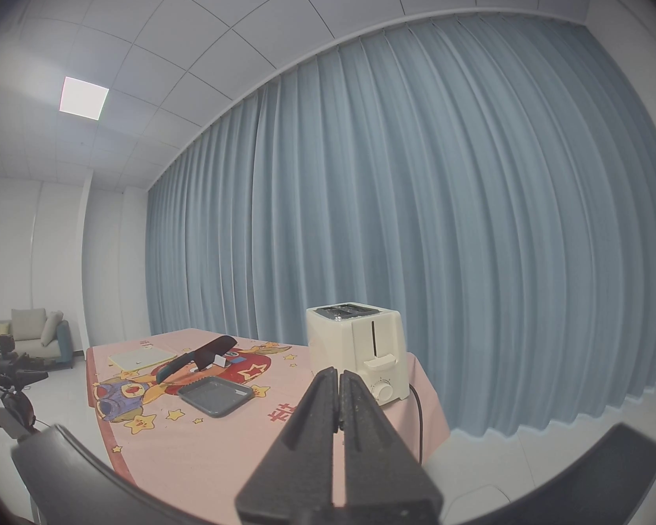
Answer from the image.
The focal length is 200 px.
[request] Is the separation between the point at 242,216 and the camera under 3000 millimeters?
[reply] Yes
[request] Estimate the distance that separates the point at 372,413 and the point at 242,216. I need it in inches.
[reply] 67.4 inches
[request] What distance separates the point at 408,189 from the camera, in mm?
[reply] 1005 millimeters
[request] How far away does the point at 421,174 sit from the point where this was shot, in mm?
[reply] 964 millimeters
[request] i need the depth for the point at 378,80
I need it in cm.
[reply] 106.5 centimeters
